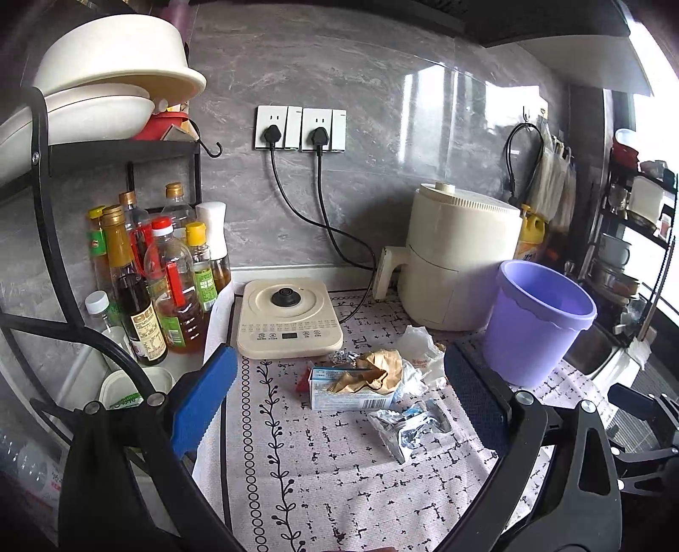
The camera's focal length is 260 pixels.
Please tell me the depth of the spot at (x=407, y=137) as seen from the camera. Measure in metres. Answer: It's roughly 0.506 m from the lens.
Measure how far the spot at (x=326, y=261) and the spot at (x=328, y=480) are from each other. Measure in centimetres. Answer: Around 45.3 cm.
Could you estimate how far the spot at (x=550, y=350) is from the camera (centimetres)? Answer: Estimated at 27.7 cm.
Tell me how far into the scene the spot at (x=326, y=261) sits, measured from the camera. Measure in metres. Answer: That's 0.594 m.
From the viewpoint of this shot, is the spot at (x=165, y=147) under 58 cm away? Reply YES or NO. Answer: YES.
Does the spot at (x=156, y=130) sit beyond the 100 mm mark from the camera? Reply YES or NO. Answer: YES.
